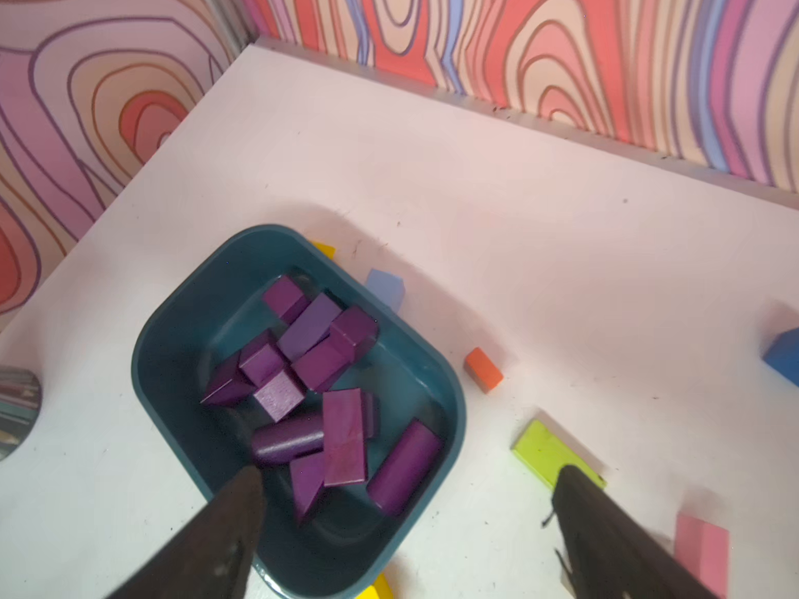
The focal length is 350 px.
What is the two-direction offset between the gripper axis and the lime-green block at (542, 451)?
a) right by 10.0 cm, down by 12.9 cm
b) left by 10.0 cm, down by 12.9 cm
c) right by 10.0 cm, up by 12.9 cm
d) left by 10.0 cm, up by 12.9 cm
a)
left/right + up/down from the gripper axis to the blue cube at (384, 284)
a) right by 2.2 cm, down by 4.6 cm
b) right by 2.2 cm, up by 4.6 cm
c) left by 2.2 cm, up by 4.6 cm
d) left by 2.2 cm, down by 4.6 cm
d)
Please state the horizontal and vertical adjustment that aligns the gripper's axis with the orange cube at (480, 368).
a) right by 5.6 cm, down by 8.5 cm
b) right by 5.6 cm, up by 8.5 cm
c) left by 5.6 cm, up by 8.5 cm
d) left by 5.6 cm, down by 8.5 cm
a)
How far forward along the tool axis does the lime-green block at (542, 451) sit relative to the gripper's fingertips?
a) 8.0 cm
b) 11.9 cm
b)
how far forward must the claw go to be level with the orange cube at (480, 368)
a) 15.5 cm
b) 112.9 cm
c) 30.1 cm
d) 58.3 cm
a)
